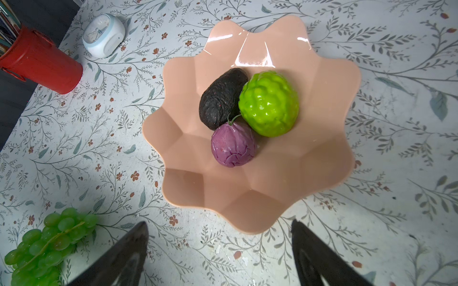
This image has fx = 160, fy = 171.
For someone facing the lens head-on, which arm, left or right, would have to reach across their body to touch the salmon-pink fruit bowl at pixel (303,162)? Right
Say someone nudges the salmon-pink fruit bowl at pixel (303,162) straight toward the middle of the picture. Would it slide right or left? Left
